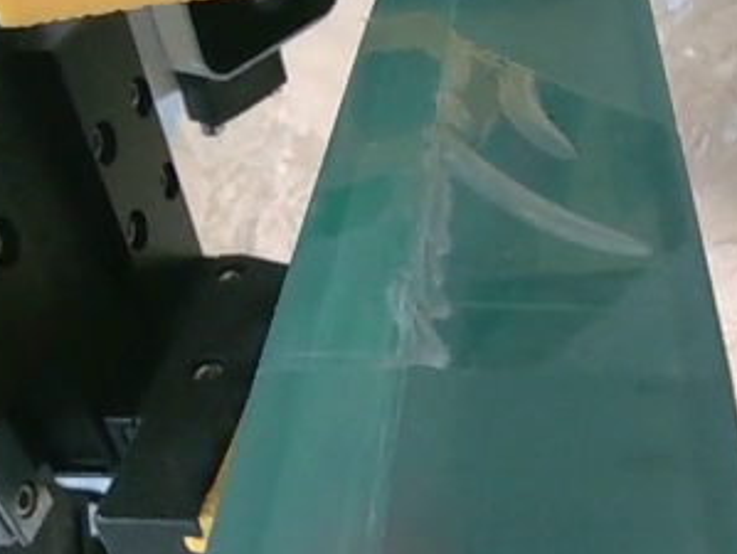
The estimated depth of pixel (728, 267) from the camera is 24.8 cm.
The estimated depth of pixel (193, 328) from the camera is 16.4 cm.
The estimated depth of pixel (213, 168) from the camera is 54.5 cm.
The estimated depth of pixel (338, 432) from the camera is 6.5 cm.
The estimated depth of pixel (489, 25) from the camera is 9.3 cm.
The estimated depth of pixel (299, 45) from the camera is 48.2 cm.
